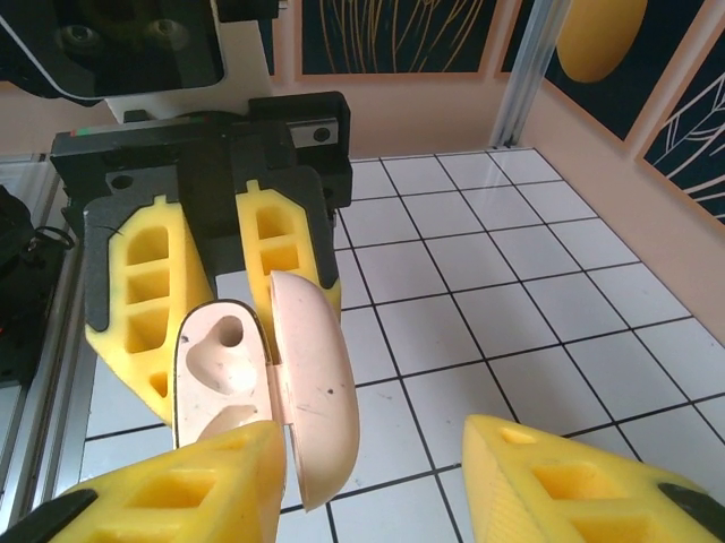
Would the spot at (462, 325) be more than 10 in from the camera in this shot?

yes

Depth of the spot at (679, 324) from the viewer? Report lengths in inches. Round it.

22

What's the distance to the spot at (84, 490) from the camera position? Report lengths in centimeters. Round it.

6

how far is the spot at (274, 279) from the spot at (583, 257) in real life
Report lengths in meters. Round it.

0.62

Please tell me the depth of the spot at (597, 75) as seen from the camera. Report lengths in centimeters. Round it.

67

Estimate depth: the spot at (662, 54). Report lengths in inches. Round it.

22

